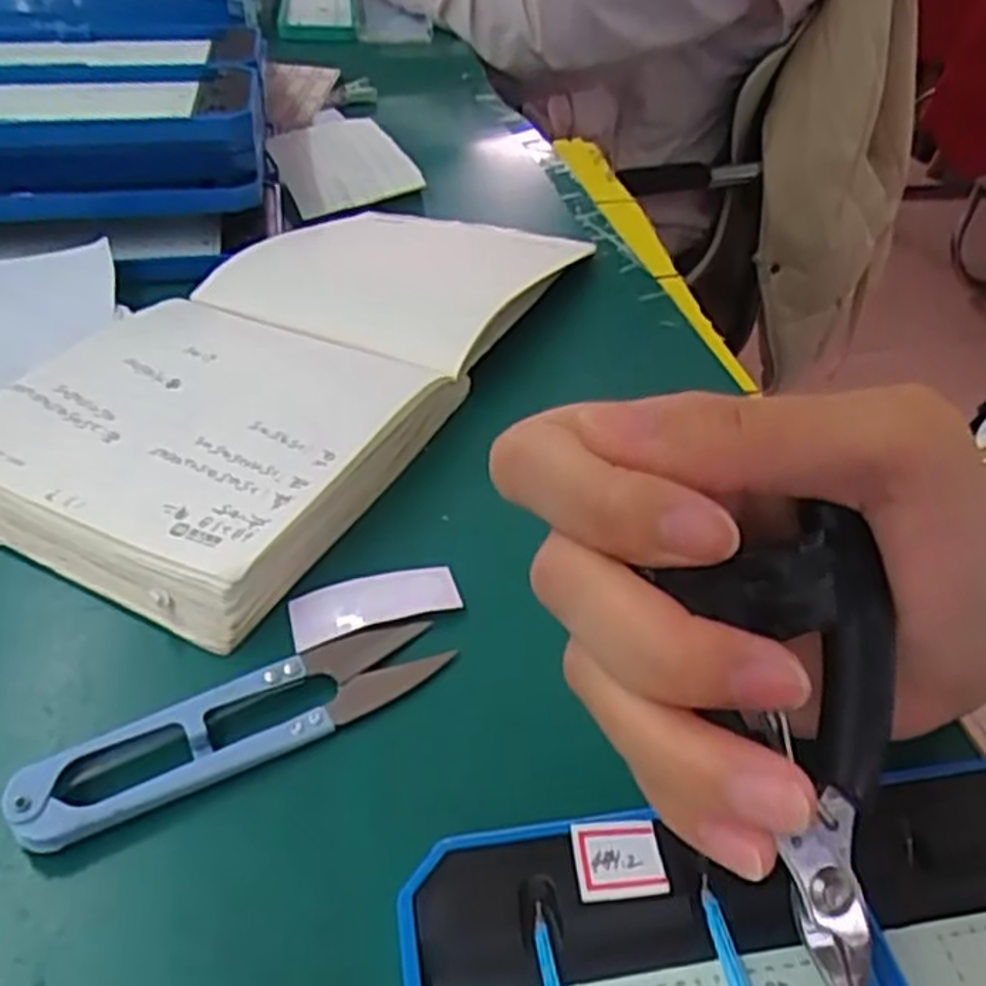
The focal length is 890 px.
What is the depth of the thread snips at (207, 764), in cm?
21.2
